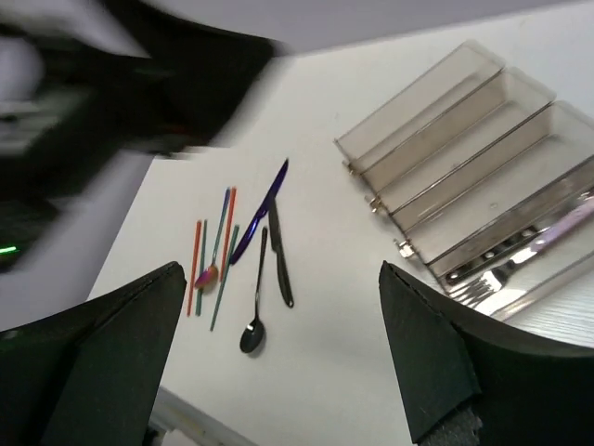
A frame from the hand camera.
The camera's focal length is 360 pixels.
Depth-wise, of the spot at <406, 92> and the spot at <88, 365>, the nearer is the spot at <88, 365>.
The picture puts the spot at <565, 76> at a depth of four hundred fifty-seven millimetres.
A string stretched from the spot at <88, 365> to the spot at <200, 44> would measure one hundred seventy-six millimetres.
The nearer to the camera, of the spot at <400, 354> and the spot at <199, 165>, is the spot at <400, 354>.
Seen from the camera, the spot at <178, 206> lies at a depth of seven hundred seventy-two millimetres.
